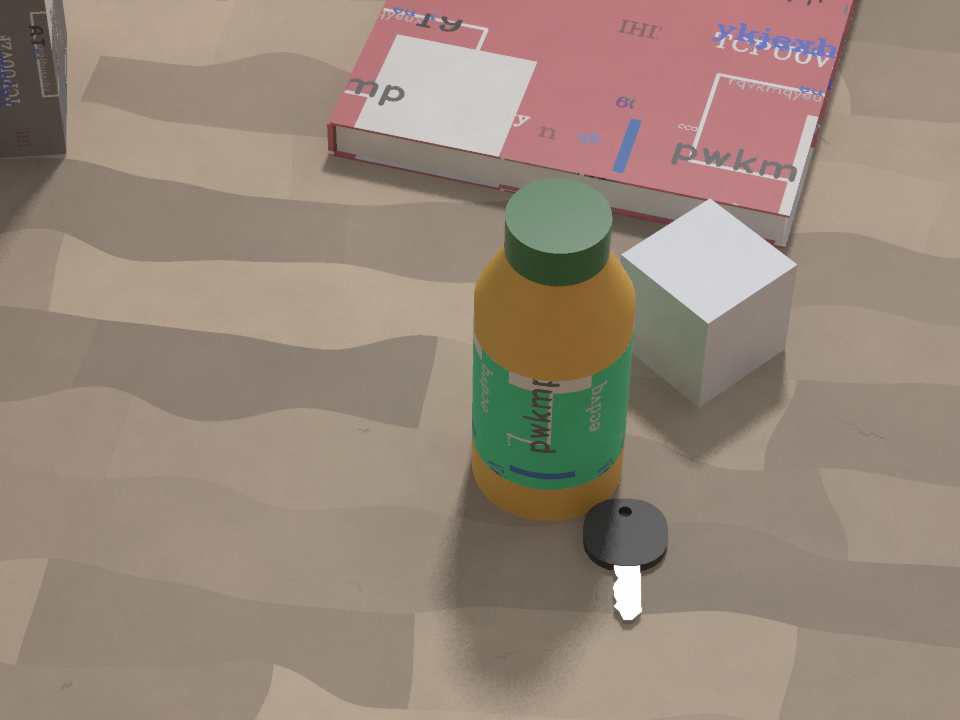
Range to the cube at pixel 708,301?
(a) 18.0 inches
(b) 31.6 inches
b
Give the depth of the surface at 505,291 relative to the camera.
(a) 29.1 inches
(b) 14.8 inches
(c) 57.2 inches
(d) 112.3 inches
a
Is the bottle at pixel 552,356 or the surface at 797,98 the nearer one?
(a) the bottle at pixel 552,356
(b) the surface at 797,98
a
How much distance separates the camera from the key at pixel 625,547?
(a) 15.6 inches
(b) 30.8 inches
(c) 7.9 inches
b
The surface at 758,223 and the surface at 490,332: which is further from the camera?
(a) the surface at 490,332
(b) the surface at 758,223
b
Determine whether the surface at 321,308 is positioned at a distance of less than 57 inches from the camera.
(a) Yes
(b) No
a
Give the depth of the surface at 246,7 relative to the camera.
(a) 37.5 inches
(b) 23.5 inches
a
